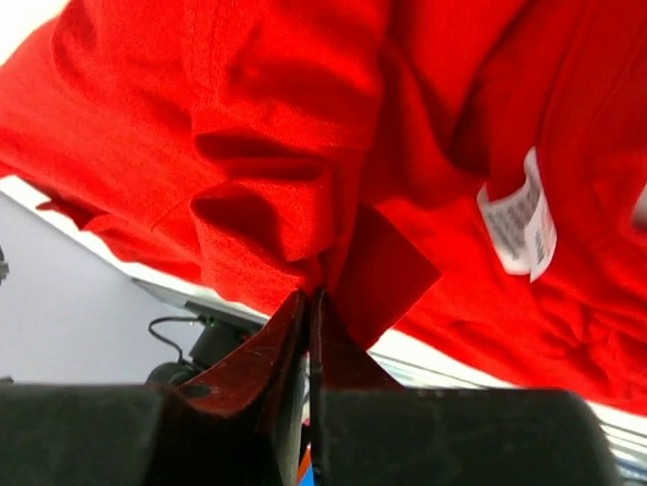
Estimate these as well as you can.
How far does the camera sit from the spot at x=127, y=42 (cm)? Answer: Roughly 11.3 centimetres.
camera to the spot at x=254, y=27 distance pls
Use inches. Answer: Roughly 3.7 inches.
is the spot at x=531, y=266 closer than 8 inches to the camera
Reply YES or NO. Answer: YES.
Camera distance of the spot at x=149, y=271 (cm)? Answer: Roughly 67.0 centimetres.
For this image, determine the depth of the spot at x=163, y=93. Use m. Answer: Roughly 0.127 metres.
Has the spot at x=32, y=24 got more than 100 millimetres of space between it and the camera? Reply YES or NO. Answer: YES.
